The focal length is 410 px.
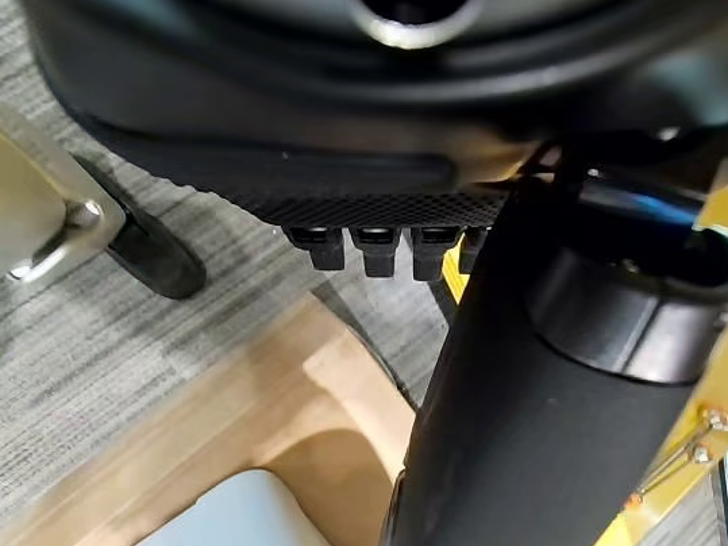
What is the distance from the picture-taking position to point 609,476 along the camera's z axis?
0.225ft

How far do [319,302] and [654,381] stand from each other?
1.719 ft

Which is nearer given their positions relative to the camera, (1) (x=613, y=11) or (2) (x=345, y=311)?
(1) (x=613, y=11)

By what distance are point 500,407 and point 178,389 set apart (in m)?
0.601

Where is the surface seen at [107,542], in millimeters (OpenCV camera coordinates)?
(-255, 269, 414)

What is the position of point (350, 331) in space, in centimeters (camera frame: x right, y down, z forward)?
(-1.5, 7.0, 48.3)

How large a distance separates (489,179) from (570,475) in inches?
2.19

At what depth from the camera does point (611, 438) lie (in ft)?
0.212

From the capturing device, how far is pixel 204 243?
22.03 inches

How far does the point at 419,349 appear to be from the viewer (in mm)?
659

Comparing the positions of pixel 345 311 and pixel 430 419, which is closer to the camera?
pixel 430 419

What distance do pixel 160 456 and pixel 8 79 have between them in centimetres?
44.3

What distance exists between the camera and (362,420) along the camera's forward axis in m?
0.436

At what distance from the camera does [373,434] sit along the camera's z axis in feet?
1.404

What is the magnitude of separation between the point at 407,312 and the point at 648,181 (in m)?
0.586

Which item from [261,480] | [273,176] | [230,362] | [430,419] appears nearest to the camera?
[273,176]

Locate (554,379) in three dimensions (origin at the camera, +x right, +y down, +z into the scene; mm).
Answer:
(31, 17, 63)

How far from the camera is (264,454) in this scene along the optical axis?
1.388ft

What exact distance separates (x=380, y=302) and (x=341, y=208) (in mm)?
528

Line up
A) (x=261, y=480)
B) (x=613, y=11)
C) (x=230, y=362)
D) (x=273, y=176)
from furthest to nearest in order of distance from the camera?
(x=230, y=362) > (x=261, y=480) > (x=273, y=176) > (x=613, y=11)

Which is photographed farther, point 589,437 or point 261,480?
point 261,480

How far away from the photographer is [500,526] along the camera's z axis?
7.8cm

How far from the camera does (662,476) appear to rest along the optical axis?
2.306 feet
